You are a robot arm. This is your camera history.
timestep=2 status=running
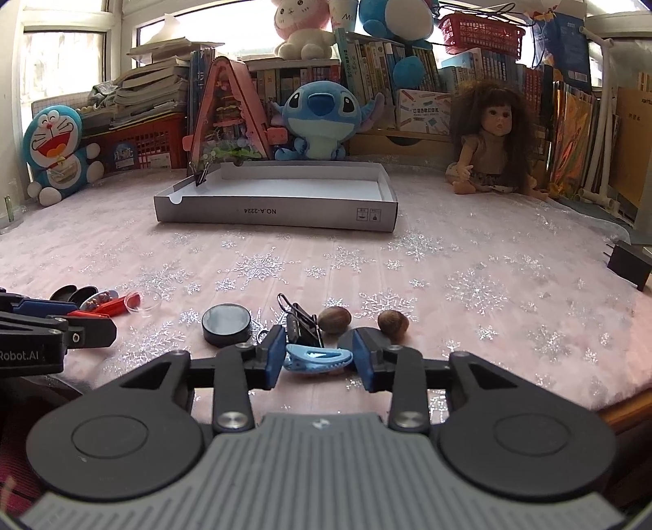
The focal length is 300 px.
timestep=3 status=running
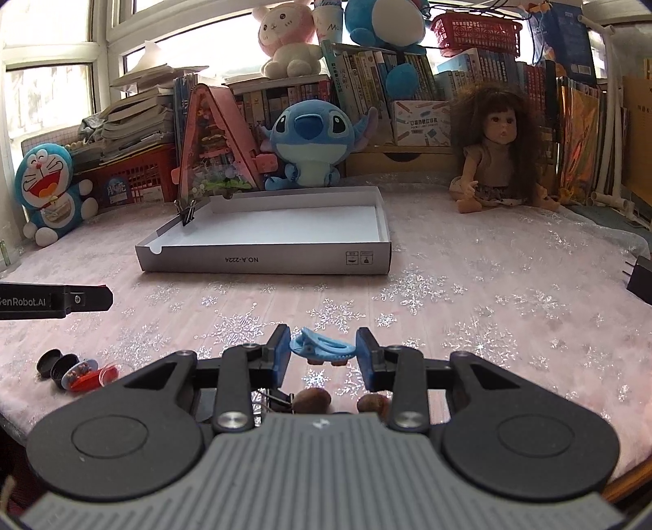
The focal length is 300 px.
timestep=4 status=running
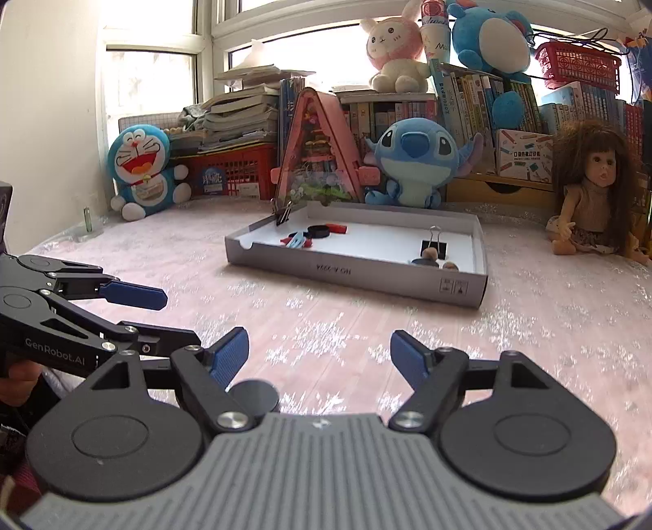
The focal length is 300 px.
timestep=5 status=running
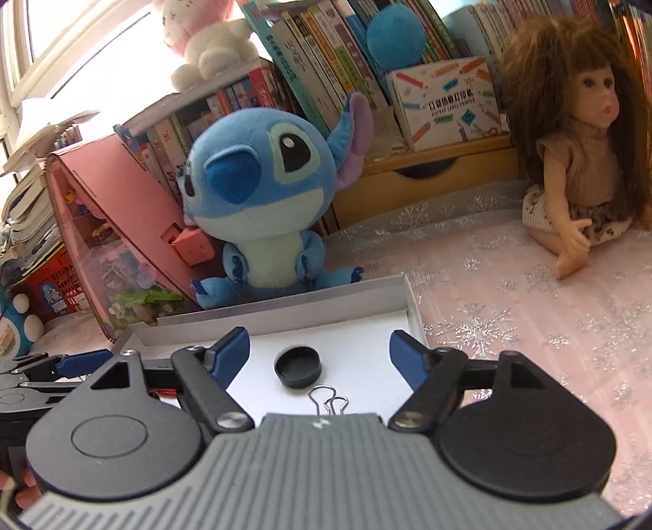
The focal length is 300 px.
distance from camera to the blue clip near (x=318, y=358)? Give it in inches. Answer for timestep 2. Maybe 6.0 inches.
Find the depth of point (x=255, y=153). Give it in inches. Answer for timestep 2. Estimated at 21.6 inches.
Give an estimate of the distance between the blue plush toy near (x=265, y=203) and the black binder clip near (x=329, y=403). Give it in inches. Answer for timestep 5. The distance is about 6.1 inches.
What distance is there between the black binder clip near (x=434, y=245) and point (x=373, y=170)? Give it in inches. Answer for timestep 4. ~8.7 inches
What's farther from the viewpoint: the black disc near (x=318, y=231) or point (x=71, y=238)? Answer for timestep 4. Point (x=71, y=238).
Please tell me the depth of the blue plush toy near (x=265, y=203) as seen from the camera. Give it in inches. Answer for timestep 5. 9.2 inches or so.
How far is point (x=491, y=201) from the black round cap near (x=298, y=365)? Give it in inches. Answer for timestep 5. I get 10.7 inches.
